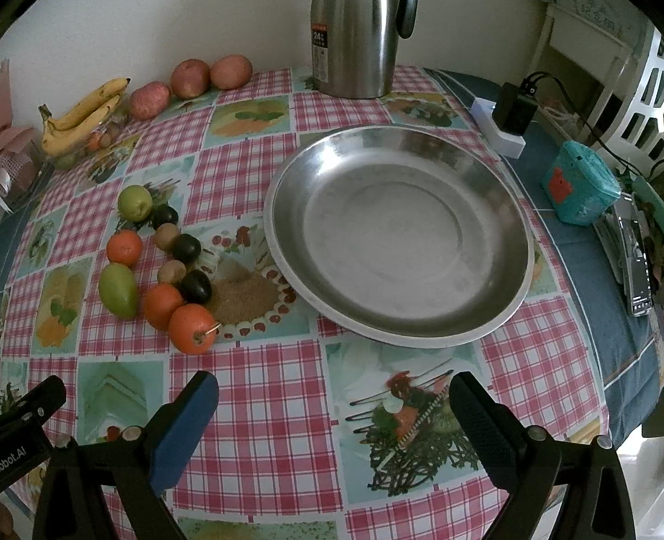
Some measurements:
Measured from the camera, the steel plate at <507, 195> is 226 mm away.
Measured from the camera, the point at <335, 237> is 235 mm away.
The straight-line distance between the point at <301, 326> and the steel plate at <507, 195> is 224 mm.
